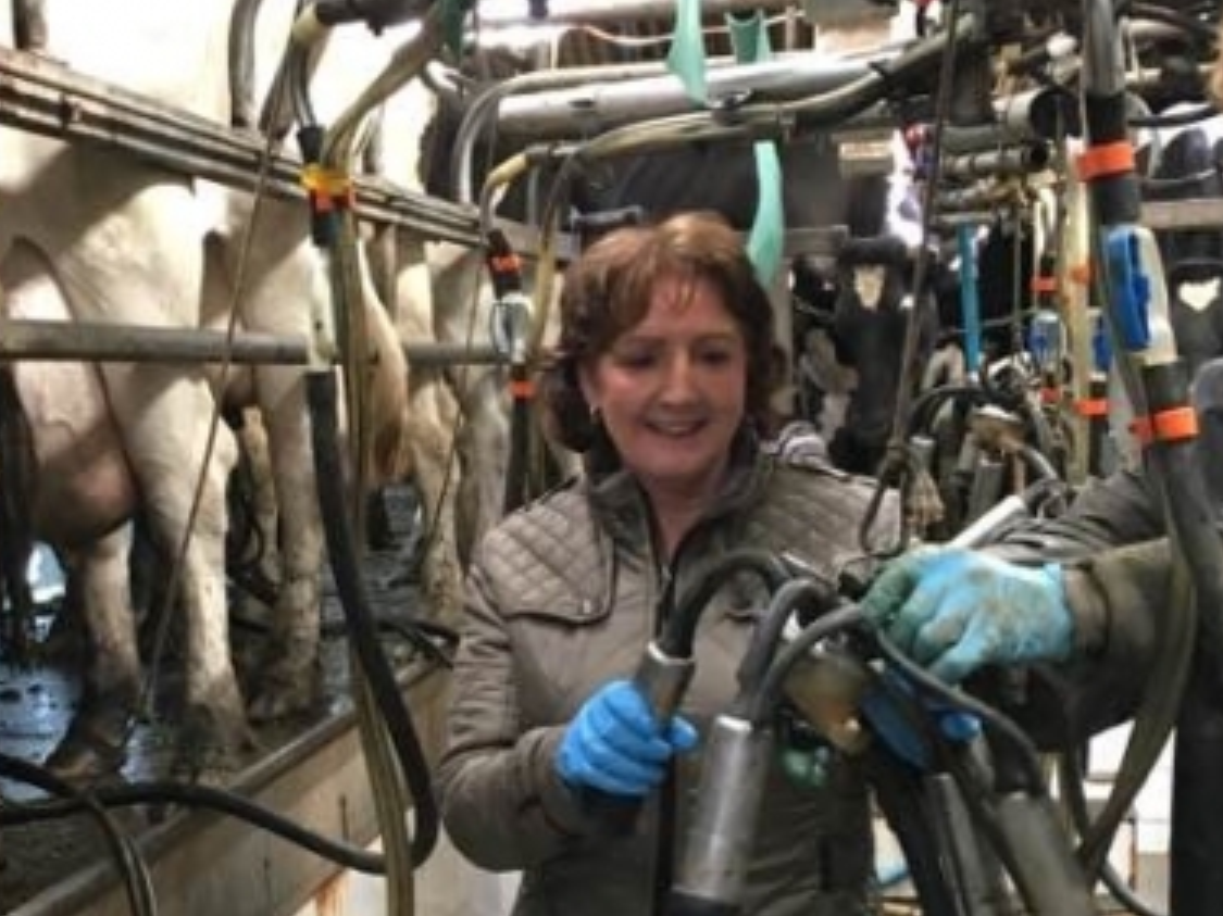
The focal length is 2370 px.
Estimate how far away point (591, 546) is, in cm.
238.5
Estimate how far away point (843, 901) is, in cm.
228.1
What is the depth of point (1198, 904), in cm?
205.6
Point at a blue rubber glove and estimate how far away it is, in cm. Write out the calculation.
Position in the image: (970, 611)
Endpoints: (865, 601), (1071, 624)
Apparent size = sqrt((1071 - 865)^2 + (624 - 601)^2) = 207 px
True size: about 15.1 cm
Depth = focal length * true size / apparent size = 2370 * 15.1 / 207 = 172.9 cm
